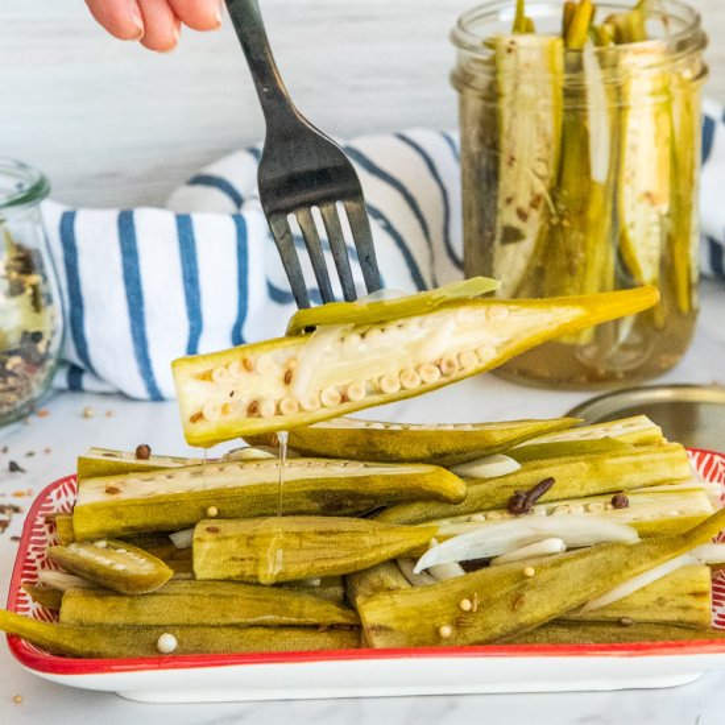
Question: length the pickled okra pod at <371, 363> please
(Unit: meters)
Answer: Roughly 0.094 m at its longest.

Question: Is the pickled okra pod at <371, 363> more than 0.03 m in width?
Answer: no

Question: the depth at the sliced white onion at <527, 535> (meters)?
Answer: 0.384 m from the camera.

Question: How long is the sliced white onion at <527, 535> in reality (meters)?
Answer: Around 0.043 m, longest side.

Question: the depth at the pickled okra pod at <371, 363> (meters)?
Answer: It's roughly 0.374 m from the lens.

